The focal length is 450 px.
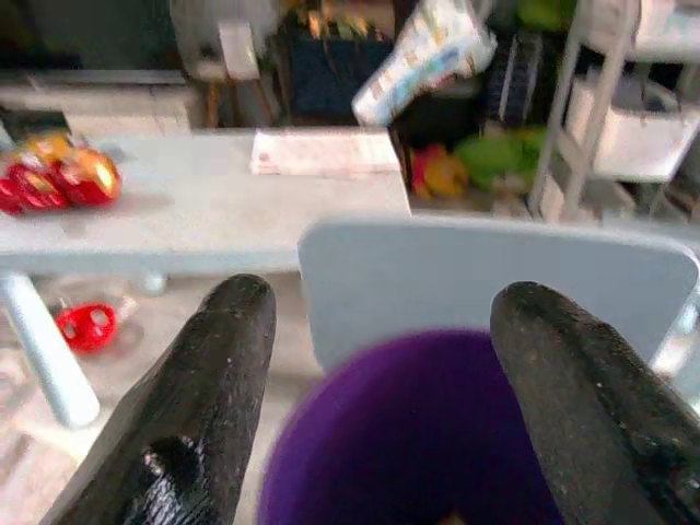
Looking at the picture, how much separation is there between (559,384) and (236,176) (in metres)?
0.89

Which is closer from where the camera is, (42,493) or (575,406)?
(575,406)

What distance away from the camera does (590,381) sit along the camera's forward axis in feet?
0.22

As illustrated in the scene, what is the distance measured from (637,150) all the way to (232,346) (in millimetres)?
1295

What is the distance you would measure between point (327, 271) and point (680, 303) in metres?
0.34

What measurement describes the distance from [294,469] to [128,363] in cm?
94.7

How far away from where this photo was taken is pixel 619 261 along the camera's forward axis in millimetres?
411

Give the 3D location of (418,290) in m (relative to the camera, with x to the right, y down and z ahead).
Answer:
(0.065, 0.029, 0.449)

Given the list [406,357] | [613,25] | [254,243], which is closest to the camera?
[406,357]

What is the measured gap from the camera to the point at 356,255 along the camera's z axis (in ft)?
1.44

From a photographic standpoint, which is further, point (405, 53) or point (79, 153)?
point (405, 53)

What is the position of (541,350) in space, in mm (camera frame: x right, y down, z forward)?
(34, 16, 81)

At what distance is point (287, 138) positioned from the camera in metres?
1.05

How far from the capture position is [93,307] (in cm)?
115.7

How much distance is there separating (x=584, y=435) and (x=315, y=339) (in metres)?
0.43

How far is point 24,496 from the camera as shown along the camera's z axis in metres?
0.84

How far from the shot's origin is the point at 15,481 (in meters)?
0.86

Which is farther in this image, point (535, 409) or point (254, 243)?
point (254, 243)

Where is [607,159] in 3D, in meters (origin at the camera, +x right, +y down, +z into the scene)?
(0.653, -0.264, 1.137)

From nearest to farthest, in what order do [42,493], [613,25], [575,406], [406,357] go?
[575,406] → [406,357] → [42,493] → [613,25]

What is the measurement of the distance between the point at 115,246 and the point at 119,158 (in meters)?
0.36

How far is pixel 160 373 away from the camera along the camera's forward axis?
64mm

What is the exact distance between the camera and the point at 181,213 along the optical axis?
782 mm
